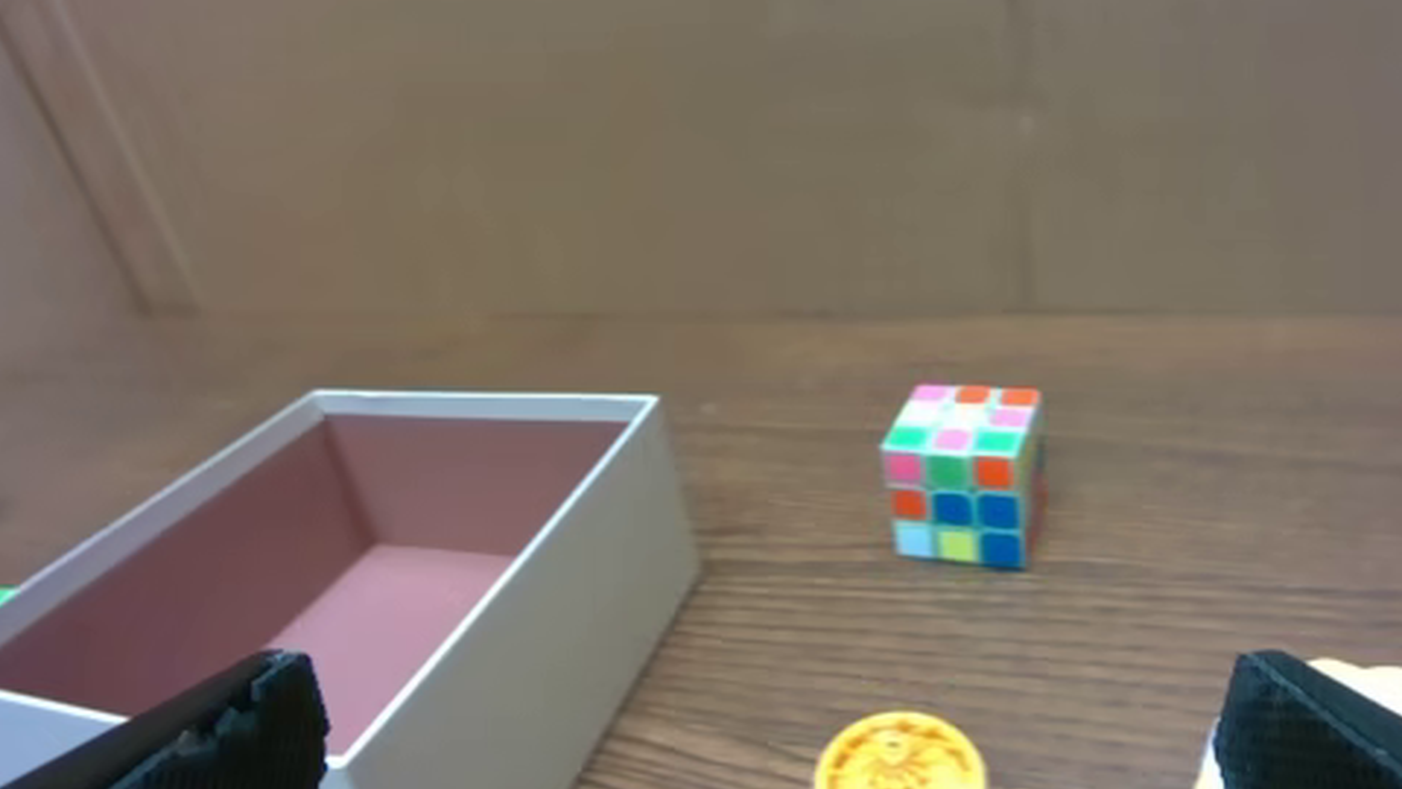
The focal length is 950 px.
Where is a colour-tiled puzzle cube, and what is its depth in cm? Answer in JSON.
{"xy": [965, 483], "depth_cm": 38.3}
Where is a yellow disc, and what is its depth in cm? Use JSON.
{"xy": [901, 775], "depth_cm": 28.3}
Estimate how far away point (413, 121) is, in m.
0.73
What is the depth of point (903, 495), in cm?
39.9
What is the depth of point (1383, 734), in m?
0.07
